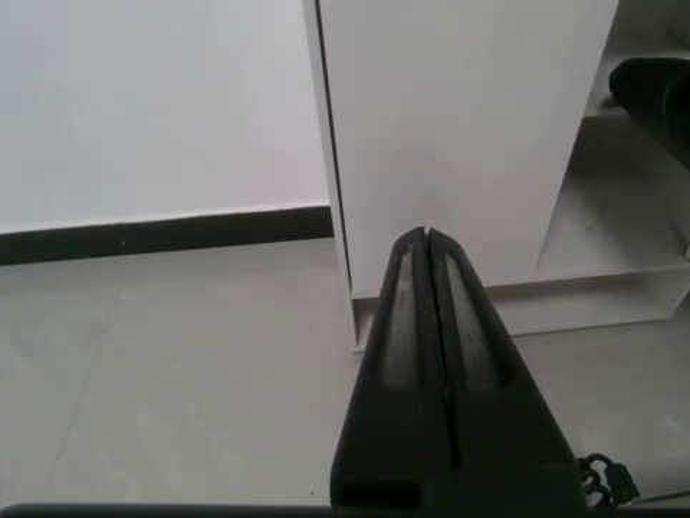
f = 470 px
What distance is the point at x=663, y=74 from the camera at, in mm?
Roughly 347 millimetres from the viewpoint.
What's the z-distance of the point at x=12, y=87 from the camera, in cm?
It's about 59.6 centimetres away.
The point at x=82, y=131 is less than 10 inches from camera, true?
No.
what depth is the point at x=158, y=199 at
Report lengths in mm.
It's 713 millimetres away.
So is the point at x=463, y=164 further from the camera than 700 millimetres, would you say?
No.
